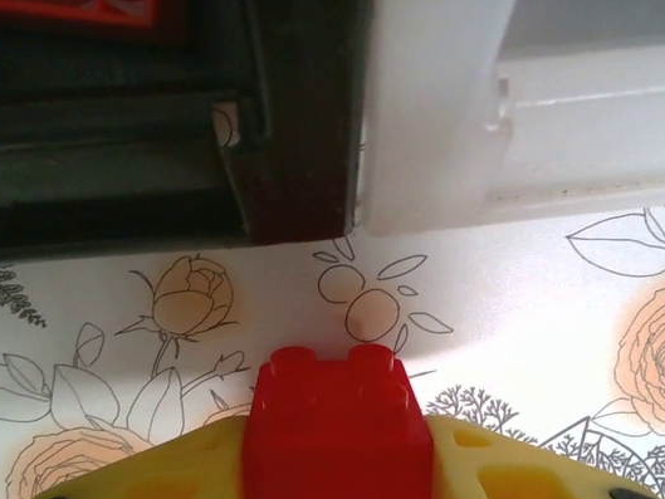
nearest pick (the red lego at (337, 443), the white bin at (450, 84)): the white bin
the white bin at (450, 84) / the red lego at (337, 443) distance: 58 mm
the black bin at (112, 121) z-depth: 52 mm
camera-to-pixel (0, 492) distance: 113 mm
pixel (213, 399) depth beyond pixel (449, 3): 71 mm
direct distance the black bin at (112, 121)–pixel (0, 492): 109 mm
